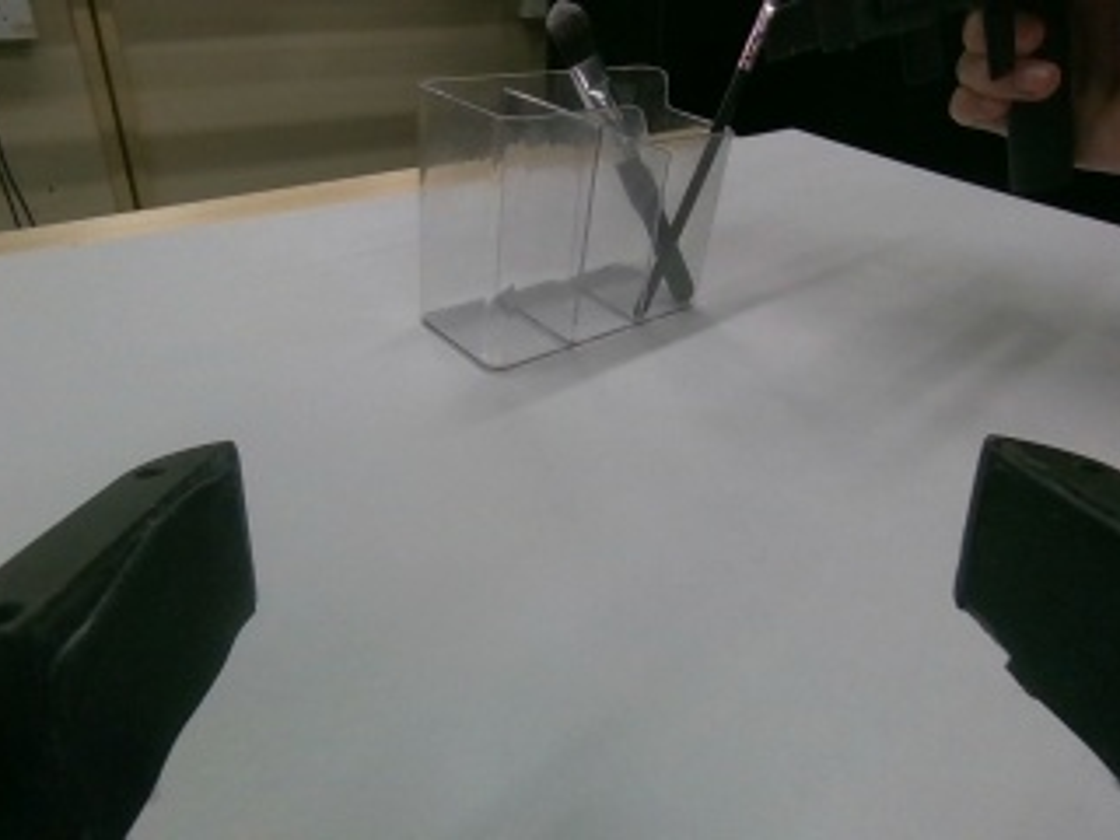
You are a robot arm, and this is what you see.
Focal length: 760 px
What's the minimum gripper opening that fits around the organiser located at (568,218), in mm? About 130 mm across.
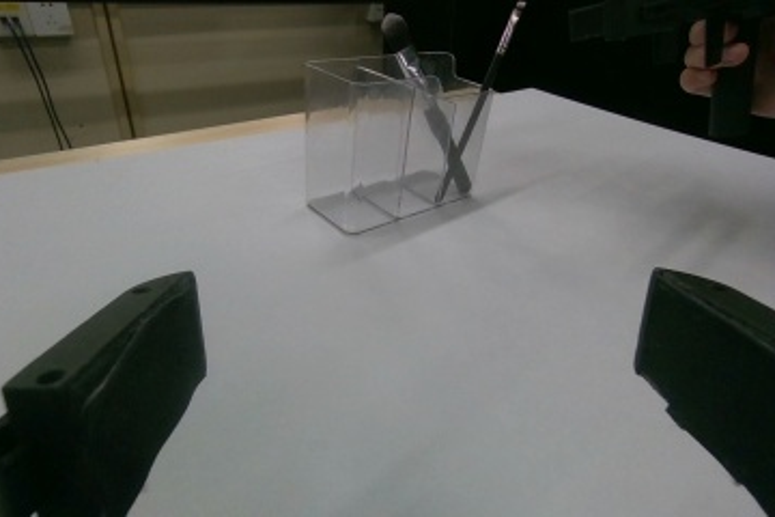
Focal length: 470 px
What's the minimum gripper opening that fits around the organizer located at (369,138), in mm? About 130 mm across.
